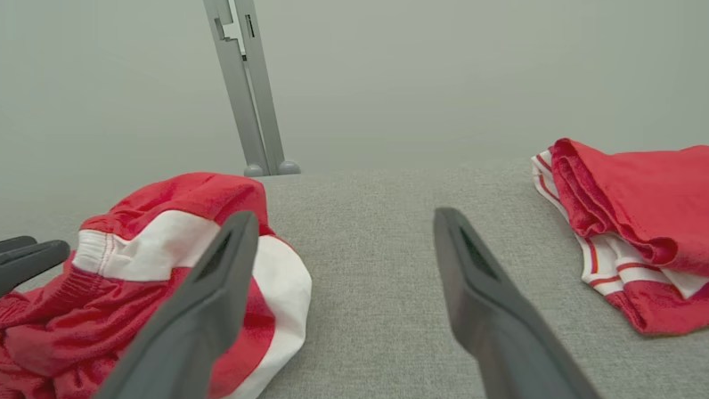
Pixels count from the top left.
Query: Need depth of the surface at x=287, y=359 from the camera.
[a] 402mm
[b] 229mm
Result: b
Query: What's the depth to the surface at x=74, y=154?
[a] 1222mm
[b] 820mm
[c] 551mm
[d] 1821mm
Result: b
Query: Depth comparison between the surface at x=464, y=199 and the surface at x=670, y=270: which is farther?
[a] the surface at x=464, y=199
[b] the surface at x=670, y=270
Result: a
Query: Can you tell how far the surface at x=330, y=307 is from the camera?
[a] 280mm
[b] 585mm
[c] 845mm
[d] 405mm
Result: a
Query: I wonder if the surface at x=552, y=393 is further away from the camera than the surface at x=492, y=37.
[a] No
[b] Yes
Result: a
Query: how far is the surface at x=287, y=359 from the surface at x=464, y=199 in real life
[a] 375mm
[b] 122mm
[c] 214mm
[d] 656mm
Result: c
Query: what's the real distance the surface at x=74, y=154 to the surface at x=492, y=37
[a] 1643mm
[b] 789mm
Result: b
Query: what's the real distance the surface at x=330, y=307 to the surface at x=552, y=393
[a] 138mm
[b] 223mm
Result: b
